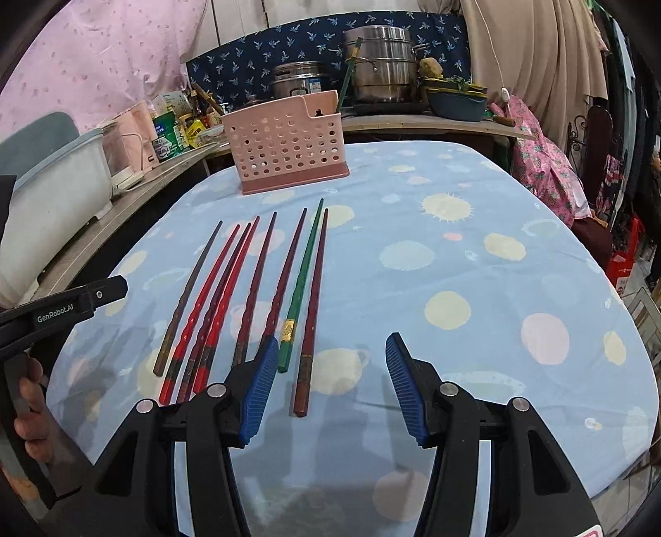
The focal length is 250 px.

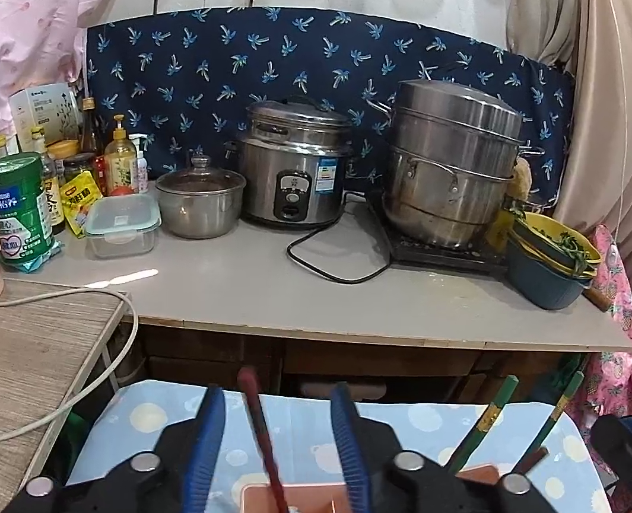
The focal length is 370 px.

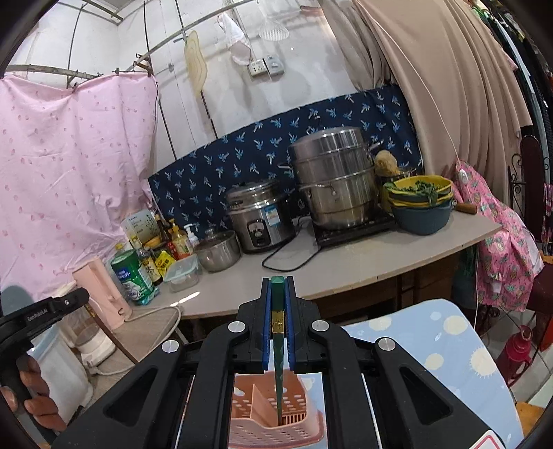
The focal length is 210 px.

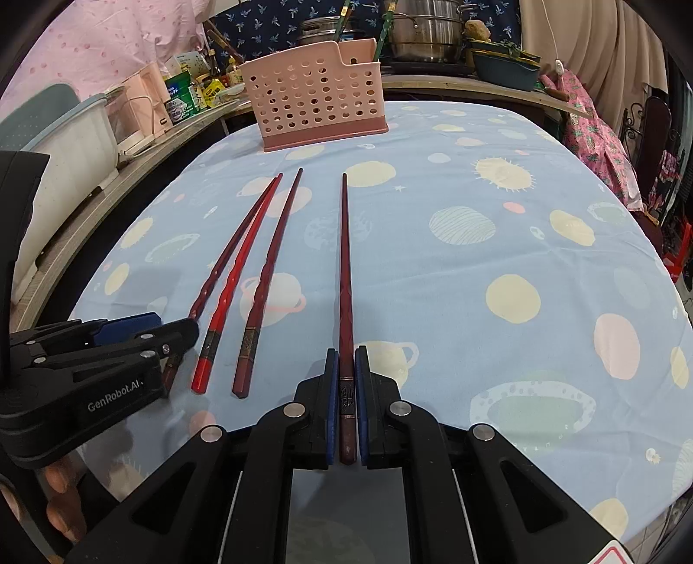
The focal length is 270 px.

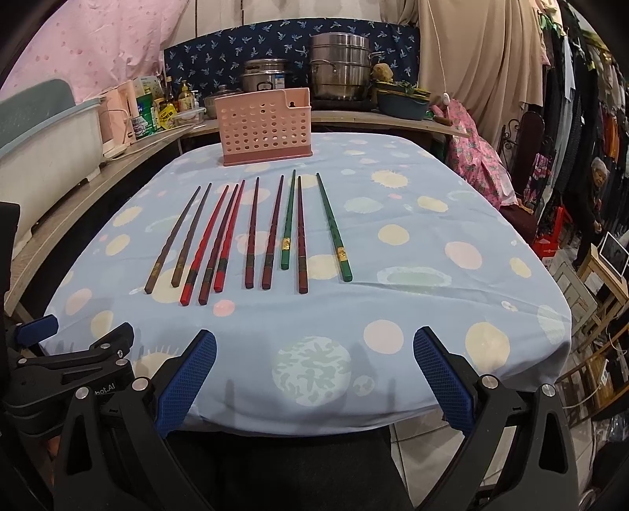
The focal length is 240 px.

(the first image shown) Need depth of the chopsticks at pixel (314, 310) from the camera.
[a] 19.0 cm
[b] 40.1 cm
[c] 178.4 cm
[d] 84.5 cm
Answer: a
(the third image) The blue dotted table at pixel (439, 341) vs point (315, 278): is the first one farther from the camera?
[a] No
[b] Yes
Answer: a
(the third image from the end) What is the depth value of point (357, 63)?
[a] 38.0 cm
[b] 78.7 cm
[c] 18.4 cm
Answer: b
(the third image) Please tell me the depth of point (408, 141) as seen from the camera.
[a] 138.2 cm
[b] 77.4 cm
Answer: b
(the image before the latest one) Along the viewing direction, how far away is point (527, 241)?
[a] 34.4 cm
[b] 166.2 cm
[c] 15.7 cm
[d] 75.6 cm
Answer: c
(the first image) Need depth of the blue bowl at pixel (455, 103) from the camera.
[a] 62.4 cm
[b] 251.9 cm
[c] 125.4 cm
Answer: a
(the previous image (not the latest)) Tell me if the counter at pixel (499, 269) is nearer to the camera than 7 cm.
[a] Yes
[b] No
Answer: b
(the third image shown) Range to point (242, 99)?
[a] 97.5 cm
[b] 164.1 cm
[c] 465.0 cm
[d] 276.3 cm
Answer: a
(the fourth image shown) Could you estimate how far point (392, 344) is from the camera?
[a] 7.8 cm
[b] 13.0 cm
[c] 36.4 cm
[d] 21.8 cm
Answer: b
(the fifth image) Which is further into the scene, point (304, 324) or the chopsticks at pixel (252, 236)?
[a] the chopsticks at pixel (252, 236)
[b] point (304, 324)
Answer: a
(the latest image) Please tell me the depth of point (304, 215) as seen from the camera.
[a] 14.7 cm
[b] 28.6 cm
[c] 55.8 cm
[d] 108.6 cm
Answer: b
